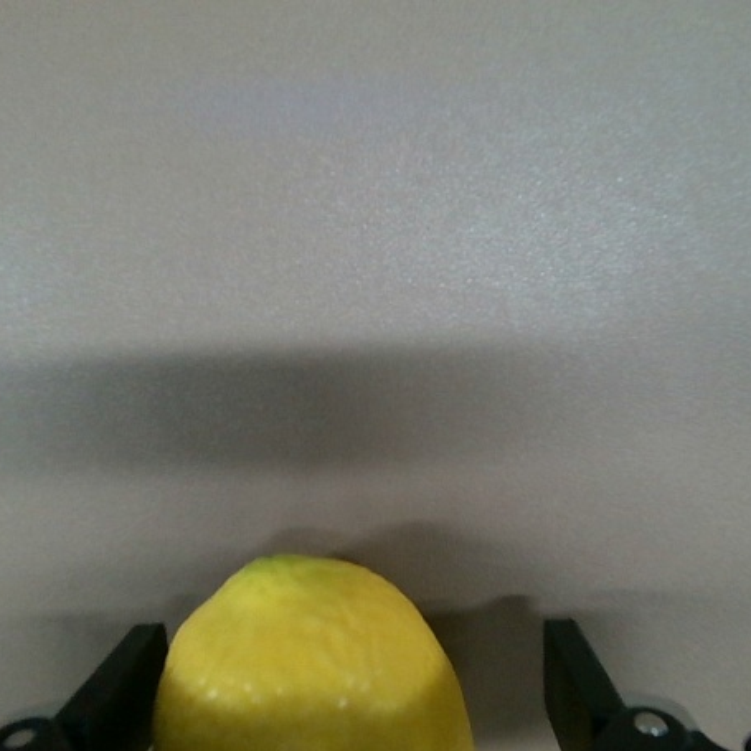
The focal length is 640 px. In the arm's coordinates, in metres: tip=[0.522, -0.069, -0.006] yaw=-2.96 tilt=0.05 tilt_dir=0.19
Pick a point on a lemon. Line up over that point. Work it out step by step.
Lemon: pixel (306, 684)
Spot straight below the gripper: (358, 631)
Offset right in the image ≈ -0.005 m
Offset up in the image ≈ 0.014 m (measured in the arm's xy plane; from this camera angle, the point appears below the landing spot)
Image right, in the arm's axes = (cos(yaw), sin(yaw)) = (cos(-2.96), sin(-2.96)) = (-0.984, -0.181)
Image up, in the arm's axes = (-sin(yaw), cos(yaw)) = (0.181, -0.984)
Move = offset right × image right + offset up × image up = -0.005 × (-0.984, -0.181) + 0.014 × (0.181, -0.984) = (0.007, -0.013) m
Goal = tip + move = (0.522, -0.069) + (0.007, -0.013) = (0.529, -0.082) m
Distance to move = √(0.007² + (-0.013)²) = 0.015 m
Already lined up (within 0.02 m)? 0.015 < 0.02, so yes
